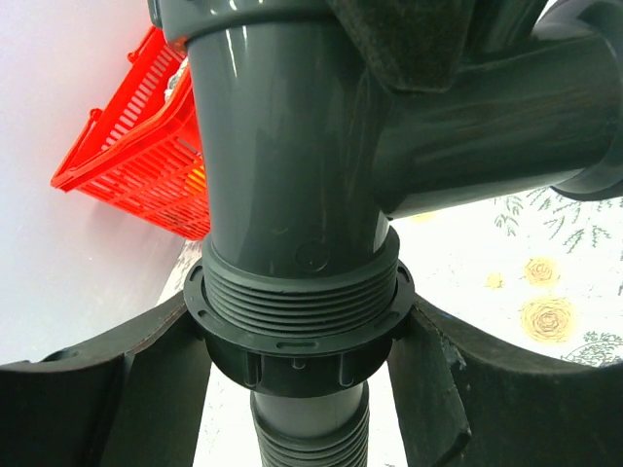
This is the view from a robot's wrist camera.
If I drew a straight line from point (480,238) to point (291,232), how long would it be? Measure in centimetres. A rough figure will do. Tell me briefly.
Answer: roughly 33 cm
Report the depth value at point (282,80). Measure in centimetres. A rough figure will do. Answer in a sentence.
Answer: I'd estimate 7 cm.
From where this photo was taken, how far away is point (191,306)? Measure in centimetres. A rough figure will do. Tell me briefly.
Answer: 11 cm, roughly.
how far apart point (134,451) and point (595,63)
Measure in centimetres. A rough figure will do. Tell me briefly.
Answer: Estimated: 13 cm.
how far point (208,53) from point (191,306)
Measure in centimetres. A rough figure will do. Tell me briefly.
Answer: 7 cm
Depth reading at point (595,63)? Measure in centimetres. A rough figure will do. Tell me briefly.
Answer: Maybe 8 cm.
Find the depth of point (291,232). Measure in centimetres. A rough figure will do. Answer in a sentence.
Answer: I'd estimate 8 cm.
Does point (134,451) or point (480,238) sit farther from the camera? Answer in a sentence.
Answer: My answer is point (480,238).
